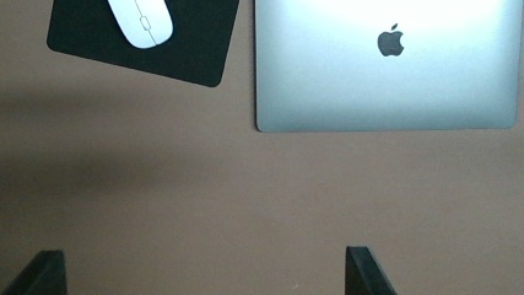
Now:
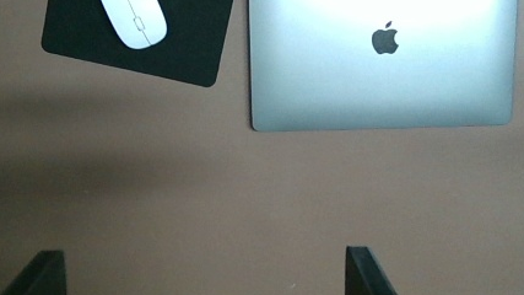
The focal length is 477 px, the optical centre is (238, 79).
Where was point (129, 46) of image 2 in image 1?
[135, 45]
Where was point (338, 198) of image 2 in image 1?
[341, 199]
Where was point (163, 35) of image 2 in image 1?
[169, 34]
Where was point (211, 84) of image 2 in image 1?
[216, 84]
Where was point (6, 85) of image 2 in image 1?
[11, 83]
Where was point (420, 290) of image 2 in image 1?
[421, 291]
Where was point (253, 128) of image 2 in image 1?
[257, 129]
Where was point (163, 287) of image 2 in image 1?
[166, 286]
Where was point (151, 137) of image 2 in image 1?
[155, 136]
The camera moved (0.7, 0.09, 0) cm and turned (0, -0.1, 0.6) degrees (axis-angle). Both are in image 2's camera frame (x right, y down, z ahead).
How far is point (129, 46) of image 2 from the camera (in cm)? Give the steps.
Match in image 1: (135, 45)
Lens distortion: small
With the camera's turn undone = (135, 45) rotated by (0, 0.1, -0.6) degrees = (136, 46)
Shift in x = 136 - 129 = 7 px, too small to triangulate
Estimated depth ~ 53.0 cm
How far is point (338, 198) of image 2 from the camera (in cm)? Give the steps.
Match in image 1: (341, 199)
Lens distortion: small
With the camera's turn undone = (341, 199) rotated by (0, 0.1, -0.6) degrees = (343, 198)
Shift in x = 343 - 338 = 5 px, too small to triangulate
Estimated depth ~ 57.1 cm
